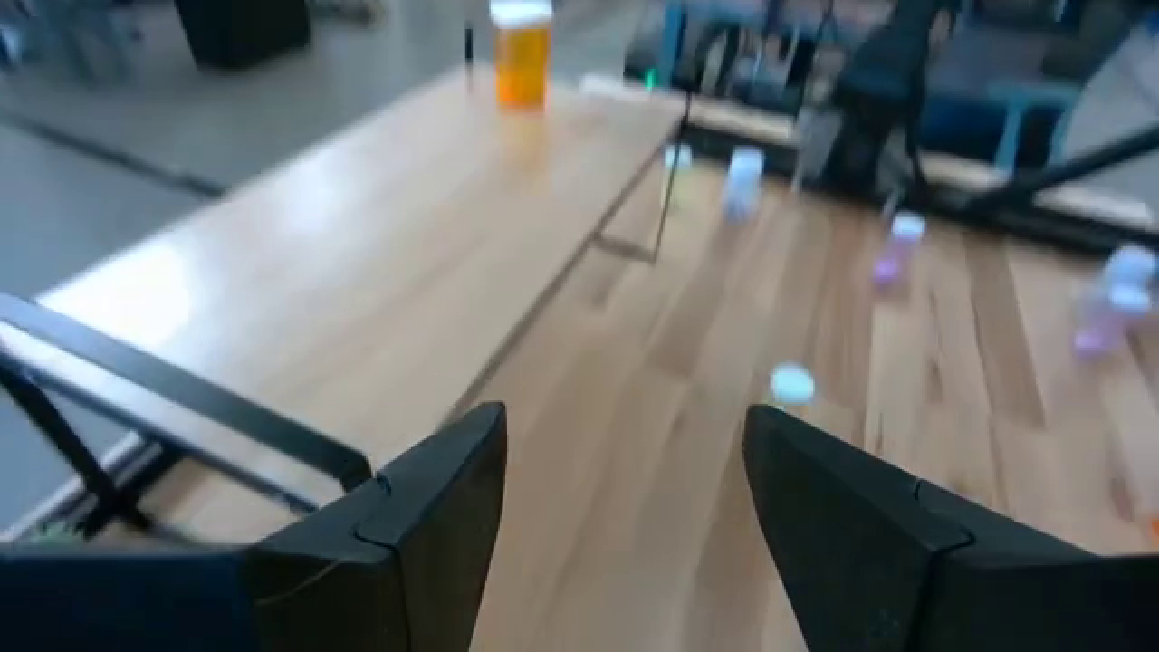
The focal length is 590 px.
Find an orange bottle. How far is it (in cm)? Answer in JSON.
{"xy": [520, 91], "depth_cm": 44.8}
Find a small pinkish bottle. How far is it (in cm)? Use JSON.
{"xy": [908, 229], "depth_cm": 53.3}
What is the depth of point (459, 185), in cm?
35.9
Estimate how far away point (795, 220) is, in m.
0.642
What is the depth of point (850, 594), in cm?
7.4
